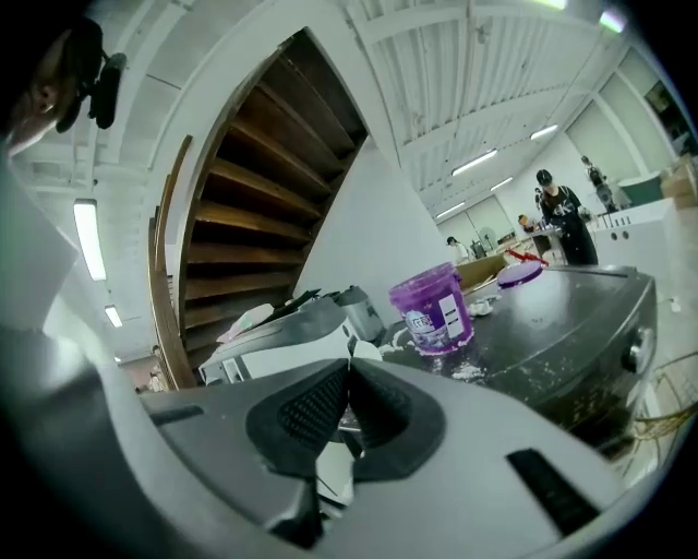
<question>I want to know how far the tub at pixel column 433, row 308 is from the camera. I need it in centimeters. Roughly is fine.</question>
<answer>Approximately 29 cm</answer>
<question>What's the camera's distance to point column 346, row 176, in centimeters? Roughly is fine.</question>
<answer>Approximately 159 cm</answer>
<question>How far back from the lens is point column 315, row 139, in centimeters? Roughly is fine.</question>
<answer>Approximately 107 cm</answer>
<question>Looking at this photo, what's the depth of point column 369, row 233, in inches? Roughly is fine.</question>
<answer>Approximately 62 in</answer>
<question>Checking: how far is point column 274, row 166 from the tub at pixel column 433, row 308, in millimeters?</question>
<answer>Approximately 1310 mm</answer>
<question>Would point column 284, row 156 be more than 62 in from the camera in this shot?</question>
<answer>No</answer>
